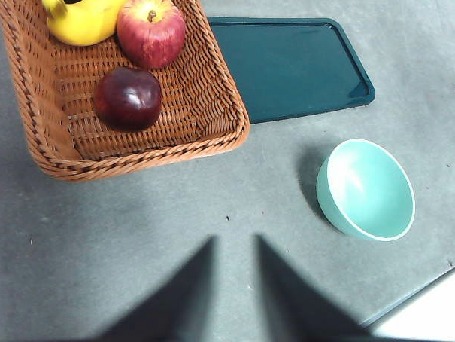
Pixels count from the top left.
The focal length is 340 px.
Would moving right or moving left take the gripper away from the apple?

right

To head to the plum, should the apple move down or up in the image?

down

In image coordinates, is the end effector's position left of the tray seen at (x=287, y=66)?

yes

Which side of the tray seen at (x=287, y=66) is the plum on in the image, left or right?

left

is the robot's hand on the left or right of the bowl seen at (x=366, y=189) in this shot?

left

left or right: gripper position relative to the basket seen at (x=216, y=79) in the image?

right

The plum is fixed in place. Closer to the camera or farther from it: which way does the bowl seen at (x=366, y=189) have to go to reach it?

closer

